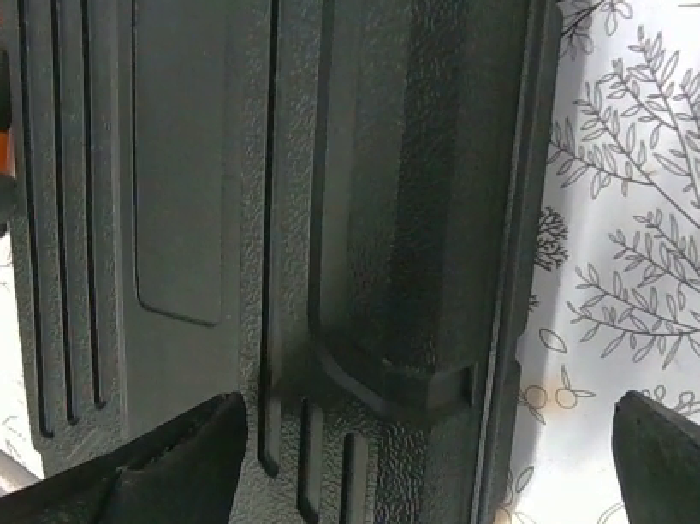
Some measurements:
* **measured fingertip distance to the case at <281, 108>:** 70 mm.
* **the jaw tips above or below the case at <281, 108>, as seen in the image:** Below.
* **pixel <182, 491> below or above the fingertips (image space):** Below.
